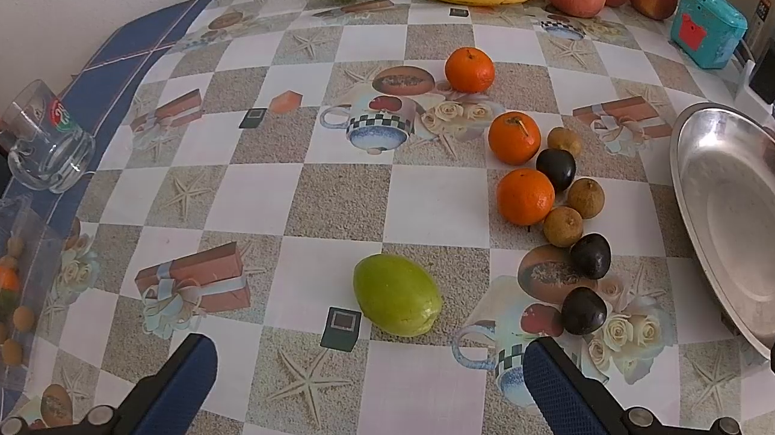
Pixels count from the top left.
Does the width of the green fruit exceed 3 in? Write 1 for yes and 0 for no.
=> 0
Nearer to camera: the tabletop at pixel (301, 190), or the green fruit?
=> the green fruit
